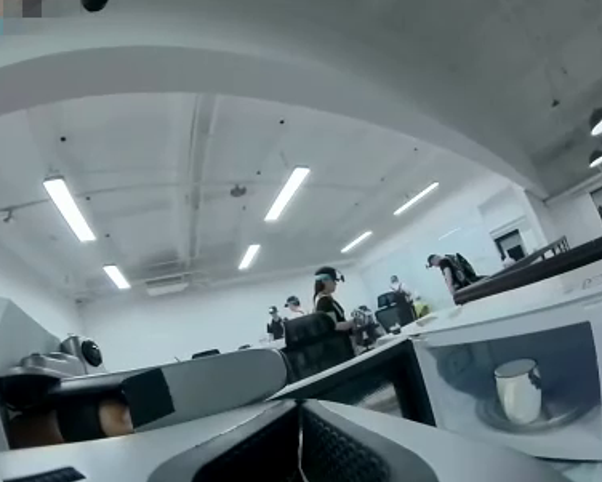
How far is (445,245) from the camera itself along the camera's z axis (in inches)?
187.46

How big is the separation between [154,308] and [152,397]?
5.822m

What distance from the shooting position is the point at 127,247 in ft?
13.252

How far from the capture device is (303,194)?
4.531m

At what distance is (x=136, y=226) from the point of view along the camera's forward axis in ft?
11.978

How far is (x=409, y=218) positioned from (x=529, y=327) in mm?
5764

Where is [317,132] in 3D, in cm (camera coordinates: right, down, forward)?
(22.8, -154.2, 333.4)

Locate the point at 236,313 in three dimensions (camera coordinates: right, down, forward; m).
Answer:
(-1.458, 1.579, 5.119)

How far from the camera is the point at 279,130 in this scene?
313.7cm

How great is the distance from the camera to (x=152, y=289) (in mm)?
4768

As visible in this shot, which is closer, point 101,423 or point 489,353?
point 101,423

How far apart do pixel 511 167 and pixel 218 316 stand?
19.318ft

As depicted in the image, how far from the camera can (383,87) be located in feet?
4.390

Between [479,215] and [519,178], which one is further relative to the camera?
[479,215]

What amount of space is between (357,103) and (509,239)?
15.739 feet

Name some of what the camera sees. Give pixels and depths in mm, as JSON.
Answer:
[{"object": "cup", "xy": [517, 389], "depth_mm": 240}]

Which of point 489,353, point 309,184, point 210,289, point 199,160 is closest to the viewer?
point 489,353

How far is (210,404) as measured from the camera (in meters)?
0.078
